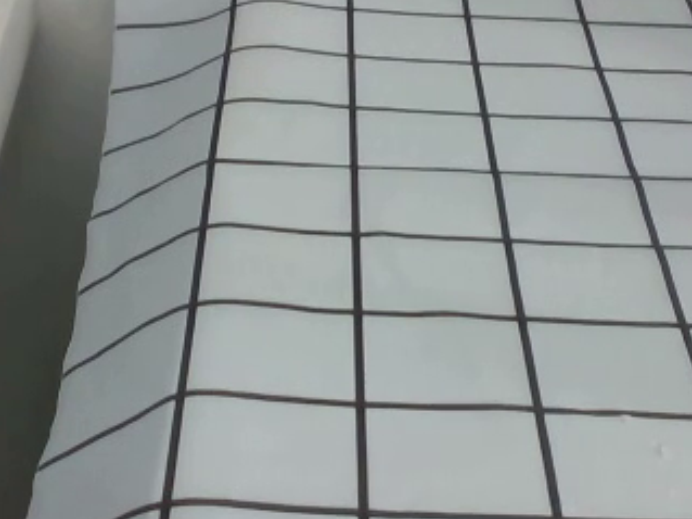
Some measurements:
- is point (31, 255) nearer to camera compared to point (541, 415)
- Nope.
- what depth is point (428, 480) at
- 34.1cm.
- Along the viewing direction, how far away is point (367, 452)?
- 34.7cm.
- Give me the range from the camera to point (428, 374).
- 37.5cm.
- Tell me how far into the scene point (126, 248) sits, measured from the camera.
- 42.8cm.
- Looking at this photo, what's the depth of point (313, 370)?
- 37.3cm.
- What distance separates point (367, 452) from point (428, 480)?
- 1.8cm.
